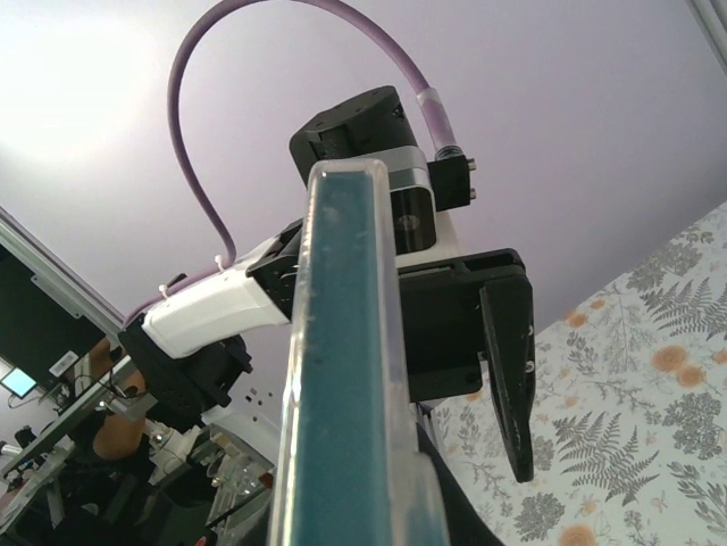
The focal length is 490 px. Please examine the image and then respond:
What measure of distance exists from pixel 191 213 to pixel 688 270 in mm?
753

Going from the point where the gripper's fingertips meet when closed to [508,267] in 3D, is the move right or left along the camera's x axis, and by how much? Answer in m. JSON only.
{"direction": "right", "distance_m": 0.065}

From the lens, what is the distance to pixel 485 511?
611mm

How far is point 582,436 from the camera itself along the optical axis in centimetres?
59.8

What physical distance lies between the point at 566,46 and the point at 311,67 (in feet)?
1.226

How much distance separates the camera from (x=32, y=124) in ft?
2.417

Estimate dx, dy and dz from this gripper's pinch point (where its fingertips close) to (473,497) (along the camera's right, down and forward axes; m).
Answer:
(0.144, 0.263, 0.548)

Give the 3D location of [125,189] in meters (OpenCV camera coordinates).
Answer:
(-0.380, -0.133, 0.776)

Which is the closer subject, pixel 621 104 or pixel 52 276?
pixel 621 104

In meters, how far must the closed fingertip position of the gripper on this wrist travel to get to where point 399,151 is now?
0.128

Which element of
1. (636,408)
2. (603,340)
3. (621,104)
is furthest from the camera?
(621,104)

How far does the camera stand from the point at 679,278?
0.682 metres

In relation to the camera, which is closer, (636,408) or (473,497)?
(636,408)

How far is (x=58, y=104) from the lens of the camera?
72.5 centimetres

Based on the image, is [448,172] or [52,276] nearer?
[448,172]

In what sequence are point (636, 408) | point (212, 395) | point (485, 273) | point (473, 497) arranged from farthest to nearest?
point (473, 497)
point (636, 408)
point (212, 395)
point (485, 273)

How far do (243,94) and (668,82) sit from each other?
2.096 feet

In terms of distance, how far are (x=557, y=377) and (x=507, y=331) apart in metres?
0.565

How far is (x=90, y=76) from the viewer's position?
71.0cm

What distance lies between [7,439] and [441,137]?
14.210 feet

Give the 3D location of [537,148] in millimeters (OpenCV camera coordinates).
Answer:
(273, -194, 763)

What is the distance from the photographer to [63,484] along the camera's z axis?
122.78 inches

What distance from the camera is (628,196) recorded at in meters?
0.791

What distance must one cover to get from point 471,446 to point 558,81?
21.95 inches

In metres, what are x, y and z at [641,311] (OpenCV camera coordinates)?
(0.394, 0.054, 0.687)

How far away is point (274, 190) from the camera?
78.2 centimetres

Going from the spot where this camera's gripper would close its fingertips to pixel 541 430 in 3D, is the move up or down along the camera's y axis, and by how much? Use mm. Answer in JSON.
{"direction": "down", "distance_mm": 176}
